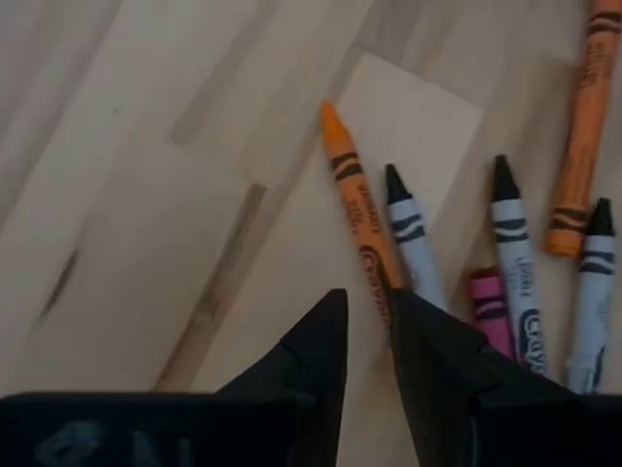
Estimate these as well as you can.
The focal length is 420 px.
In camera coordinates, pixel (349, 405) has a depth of 0.122 meters.
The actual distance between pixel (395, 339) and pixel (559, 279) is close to 0.062 meters.
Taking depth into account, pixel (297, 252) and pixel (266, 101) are 0.046 meters apart.
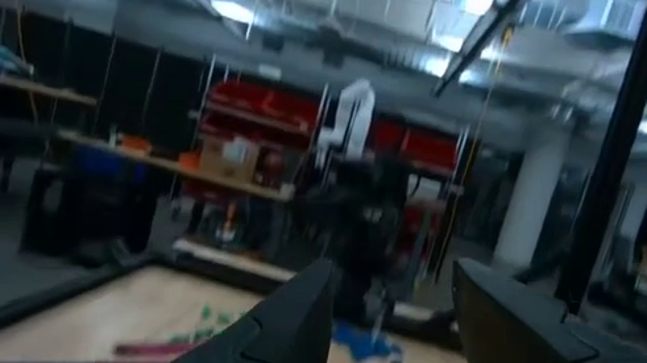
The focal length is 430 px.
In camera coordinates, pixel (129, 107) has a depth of 4.409 meters.
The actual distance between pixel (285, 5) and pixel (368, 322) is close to 4.176 meters.
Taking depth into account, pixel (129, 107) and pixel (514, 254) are 4.130 meters apart.
